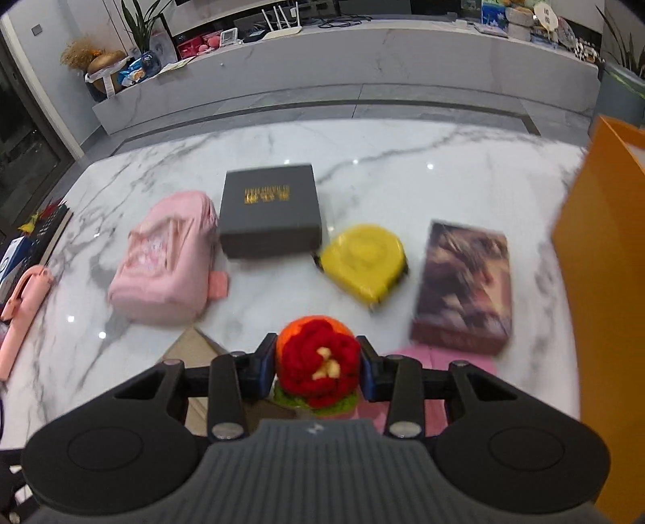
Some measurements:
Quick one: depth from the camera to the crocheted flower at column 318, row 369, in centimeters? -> 11.0 cm from the camera.
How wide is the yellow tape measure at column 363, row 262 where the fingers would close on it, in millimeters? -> I'd estimate 54 mm.
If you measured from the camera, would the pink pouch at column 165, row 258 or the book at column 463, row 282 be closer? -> That's the book.
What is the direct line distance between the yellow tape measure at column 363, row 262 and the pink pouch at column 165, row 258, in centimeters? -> The distance is about 14.3 cm.
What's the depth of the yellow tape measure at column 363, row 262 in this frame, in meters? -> Around 0.195 m.
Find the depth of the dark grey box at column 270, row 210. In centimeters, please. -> Looks like 21.1 cm.
